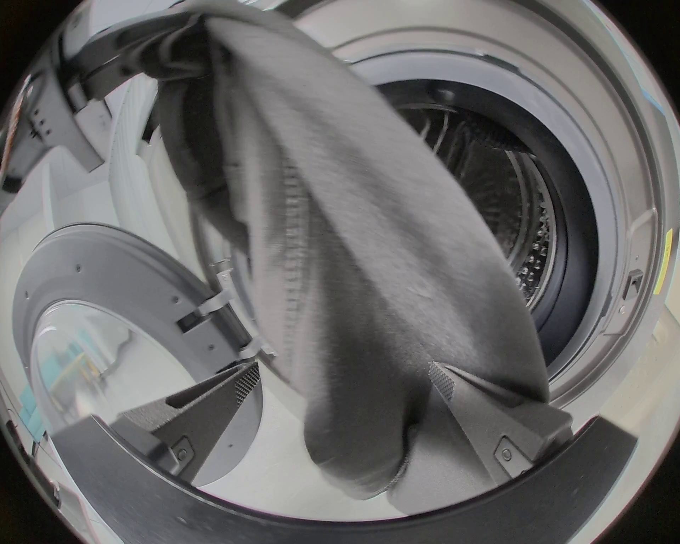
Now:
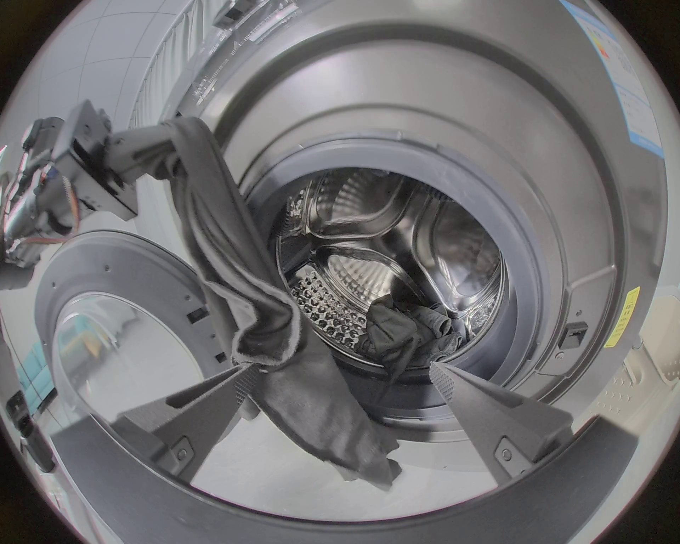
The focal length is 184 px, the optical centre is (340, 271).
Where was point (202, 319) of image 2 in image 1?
[197, 326]
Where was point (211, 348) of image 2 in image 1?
[209, 362]
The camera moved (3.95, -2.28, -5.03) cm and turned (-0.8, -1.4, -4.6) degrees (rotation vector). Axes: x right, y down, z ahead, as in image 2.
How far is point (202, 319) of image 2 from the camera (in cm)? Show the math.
In image 1: (197, 326)
Lens distortion: too large to triangulate
Depth by eye ≈ 21.9 cm
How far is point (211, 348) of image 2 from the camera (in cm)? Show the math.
In image 1: (209, 362)
Lens distortion: too large to triangulate
Depth by eye ≈ 22.8 cm
